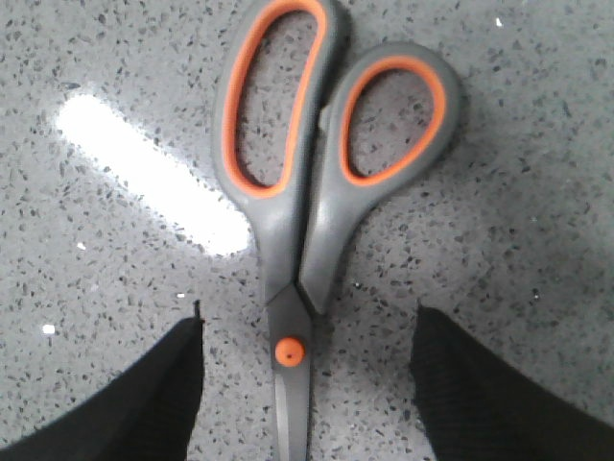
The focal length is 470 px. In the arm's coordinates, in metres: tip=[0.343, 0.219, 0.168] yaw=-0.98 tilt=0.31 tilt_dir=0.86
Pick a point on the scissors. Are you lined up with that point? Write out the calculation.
Scissors: pixel (303, 218)
Spot straight below the gripper: (322, 305)
Gap right in the image ~ -0.005 m
Gap up in the image ~ 0.031 m
Image right, in the arm's axes = (cos(yaw), sin(yaw)) = (cos(-0.98), sin(-0.98)) = (0.557, -0.830)
Image up, in the arm's axes = (-sin(yaw), cos(yaw)) = (0.830, 0.557)
Move = gap right * image right + gap up * image up = -0.005 * (0.557, -0.830) + 0.031 * (0.830, 0.557) = (0.023, 0.021) m
Target = tip + move = (0.343, 0.219) + (0.023, 0.021) = (0.366, 0.240) m
Length of the move = sqrt(0.023**2 + 0.021**2) = 0.031 m
Lined up (within 0.02 m)? 0.031 >= 0.02, so no
